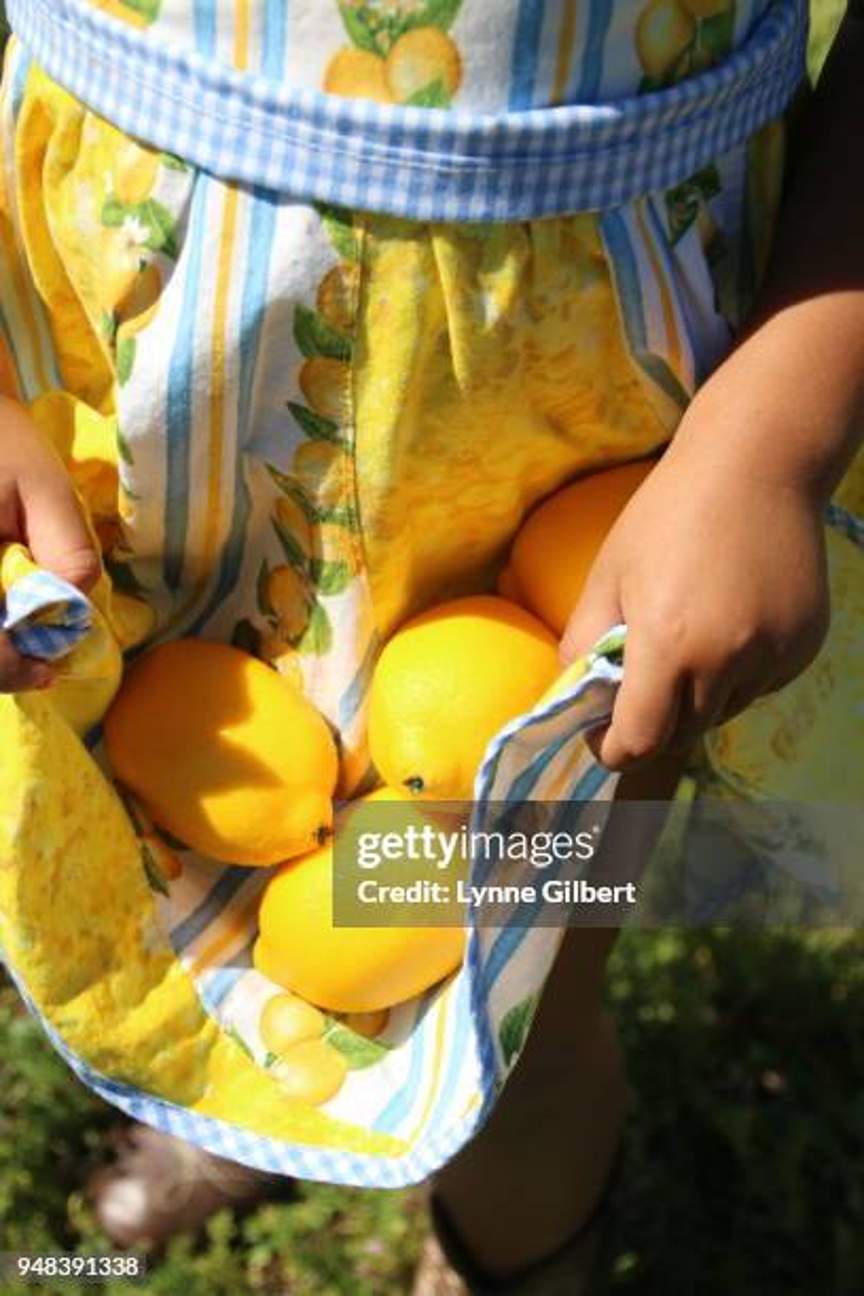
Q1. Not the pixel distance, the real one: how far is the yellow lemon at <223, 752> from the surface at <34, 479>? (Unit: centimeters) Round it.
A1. 11 cm

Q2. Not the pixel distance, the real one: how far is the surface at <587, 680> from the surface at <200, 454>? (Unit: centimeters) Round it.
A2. 14 cm

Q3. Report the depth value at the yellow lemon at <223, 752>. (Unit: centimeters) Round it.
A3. 80 cm

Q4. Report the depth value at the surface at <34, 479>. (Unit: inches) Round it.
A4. 30 in

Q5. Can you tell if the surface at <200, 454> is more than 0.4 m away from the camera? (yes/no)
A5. Yes

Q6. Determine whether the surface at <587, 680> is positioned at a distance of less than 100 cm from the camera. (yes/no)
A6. Yes

